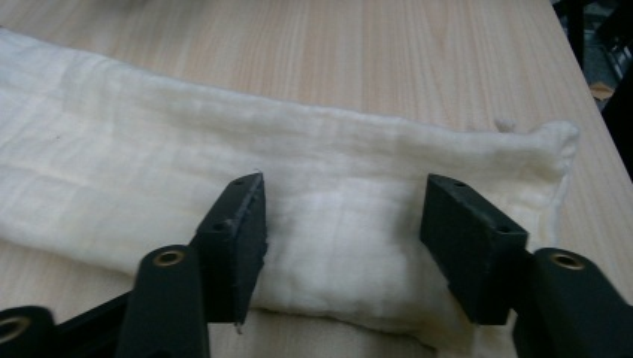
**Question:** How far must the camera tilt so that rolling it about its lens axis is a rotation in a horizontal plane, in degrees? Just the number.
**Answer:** 28

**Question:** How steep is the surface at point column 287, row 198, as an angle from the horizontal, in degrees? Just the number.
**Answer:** 1

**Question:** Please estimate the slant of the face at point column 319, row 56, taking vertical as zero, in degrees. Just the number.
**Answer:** 90

